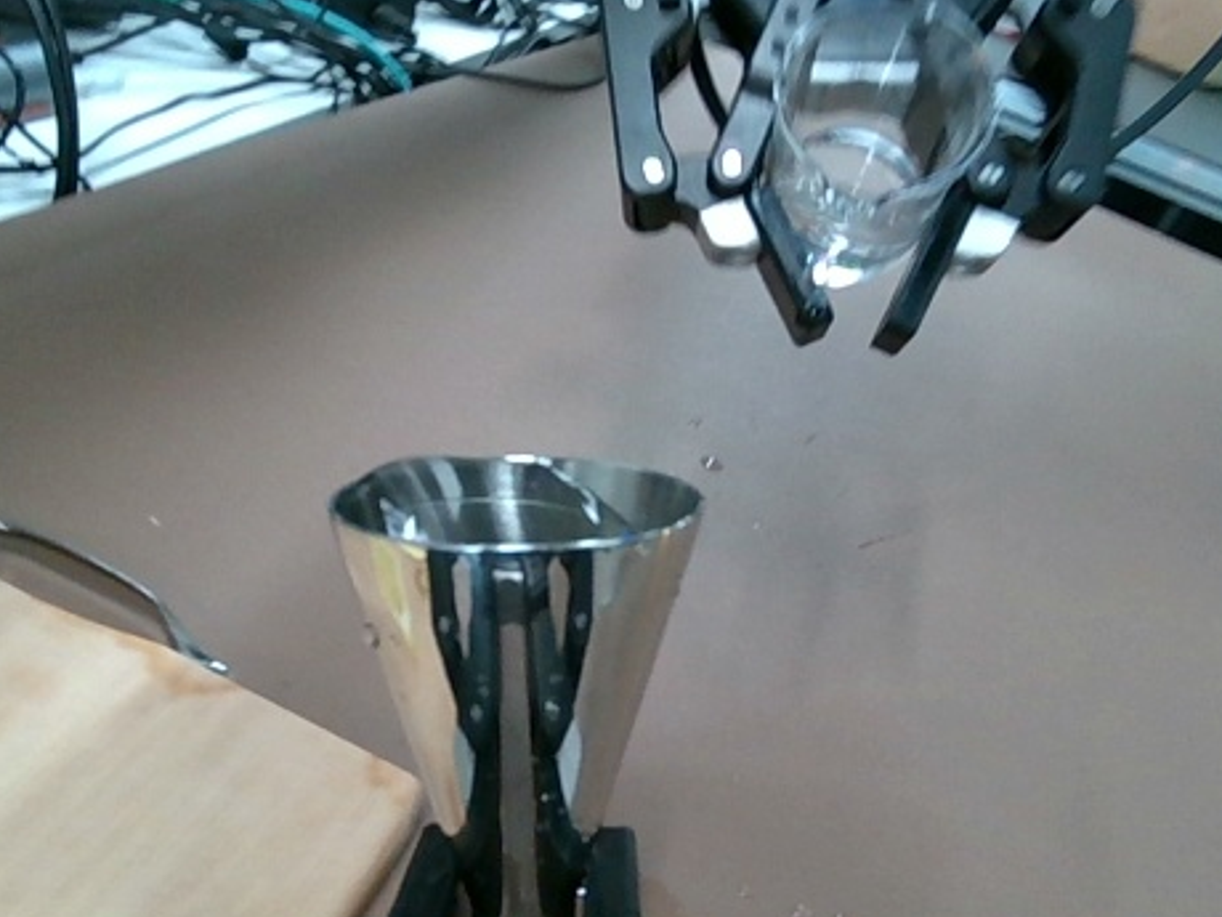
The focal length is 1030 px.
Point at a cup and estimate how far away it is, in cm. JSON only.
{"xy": [885, 86], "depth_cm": 26.1}
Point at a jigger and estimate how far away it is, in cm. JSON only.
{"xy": [514, 578], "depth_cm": 10.7}
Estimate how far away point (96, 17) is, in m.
0.620
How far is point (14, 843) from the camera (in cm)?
21.8
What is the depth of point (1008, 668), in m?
0.401
